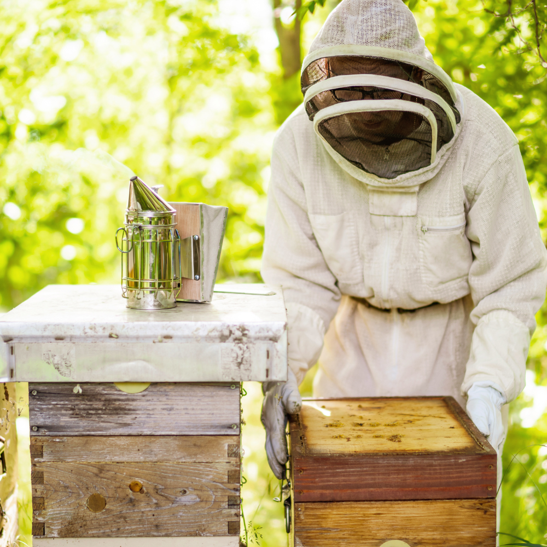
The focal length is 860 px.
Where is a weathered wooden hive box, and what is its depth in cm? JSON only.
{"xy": [135, 459], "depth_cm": 162.4}
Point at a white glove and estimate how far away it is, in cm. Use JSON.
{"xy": [278, 418], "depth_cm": 191.2}
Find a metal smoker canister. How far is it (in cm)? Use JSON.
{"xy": [149, 250], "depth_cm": 169.6}
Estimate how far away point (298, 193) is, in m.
2.14
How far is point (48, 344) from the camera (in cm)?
158.7
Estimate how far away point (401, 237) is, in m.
2.07
